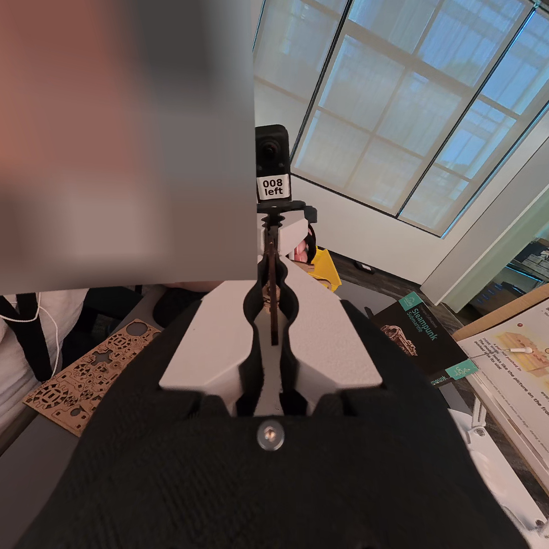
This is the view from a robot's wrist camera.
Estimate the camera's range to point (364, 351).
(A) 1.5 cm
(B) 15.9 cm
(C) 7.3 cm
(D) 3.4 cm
(C) 7.3 cm
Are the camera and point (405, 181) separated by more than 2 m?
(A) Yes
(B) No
(A) Yes
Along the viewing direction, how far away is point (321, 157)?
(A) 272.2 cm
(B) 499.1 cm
(A) 272.2 cm
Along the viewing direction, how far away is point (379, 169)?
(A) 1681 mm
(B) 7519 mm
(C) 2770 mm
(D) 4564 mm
(C) 2770 mm
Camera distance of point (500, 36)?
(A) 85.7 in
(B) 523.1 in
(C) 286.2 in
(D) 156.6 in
(A) 85.7 in
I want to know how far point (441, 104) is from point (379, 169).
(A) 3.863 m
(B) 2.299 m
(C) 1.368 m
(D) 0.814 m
(D) 0.814 m
